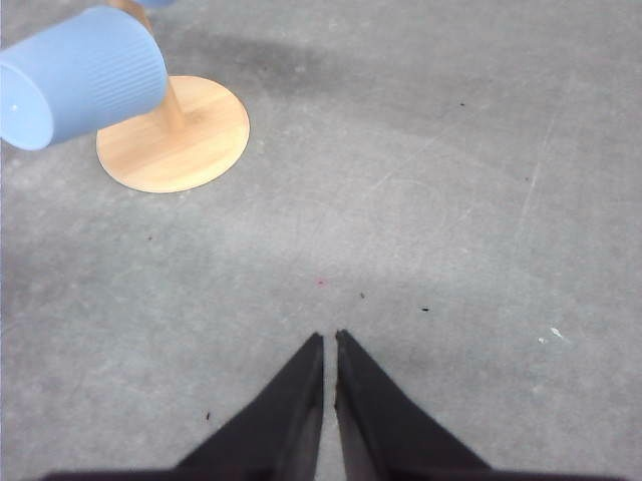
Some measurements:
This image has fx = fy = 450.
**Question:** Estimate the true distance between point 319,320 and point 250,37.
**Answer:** approx. 0.371 m

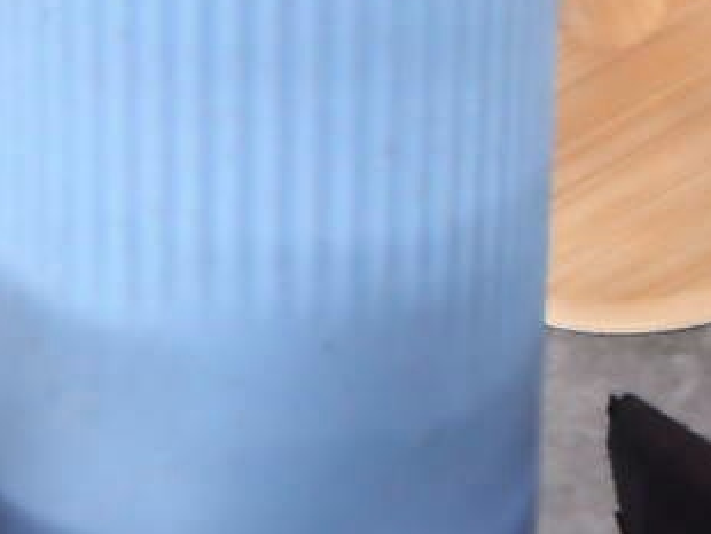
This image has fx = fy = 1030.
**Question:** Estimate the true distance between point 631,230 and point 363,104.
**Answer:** approx. 0.155 m

